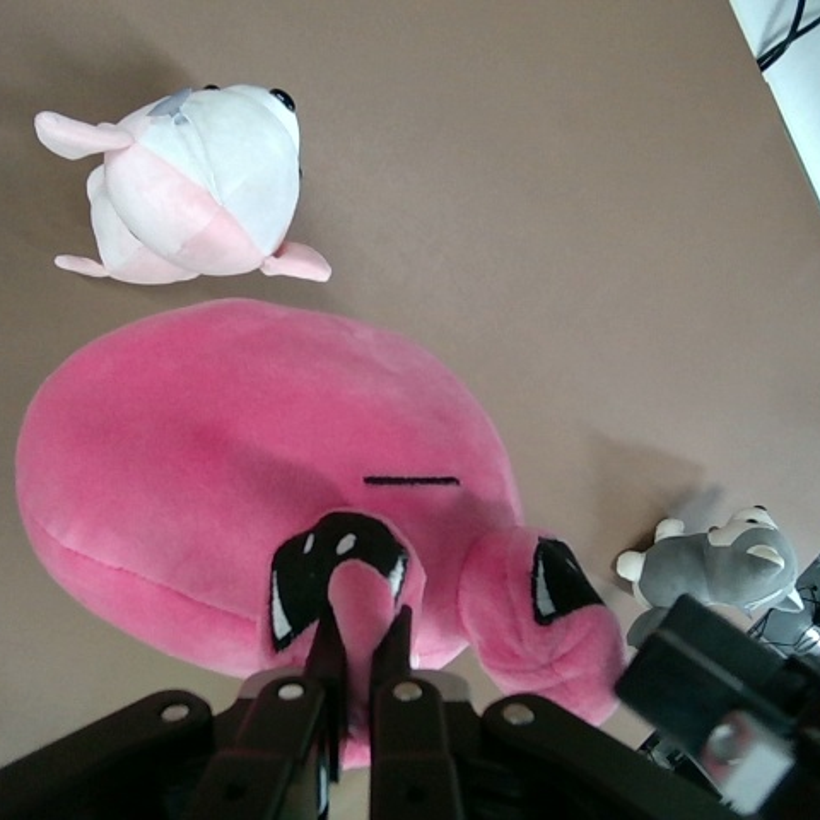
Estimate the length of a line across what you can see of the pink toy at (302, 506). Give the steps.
Real size ≈ 18.7 cm
Endpoints: (65, 364), (612, 693)
Size in pixels = √((612 - 65)² + (693 - 364)²) = 638 px
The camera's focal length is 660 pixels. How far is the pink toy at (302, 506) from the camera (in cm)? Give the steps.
Distance = focal length × real size / size in pixels = 660 × 18.7 / 638 = 19.3 cm
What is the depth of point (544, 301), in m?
0.65
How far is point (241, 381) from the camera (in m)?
0.20
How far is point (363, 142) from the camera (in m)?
0.52
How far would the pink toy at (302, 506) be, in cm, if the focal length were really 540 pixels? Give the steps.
Distance = focal length × real size / size in pixels = 540 × 18.7 / 638 = 15.8 cm
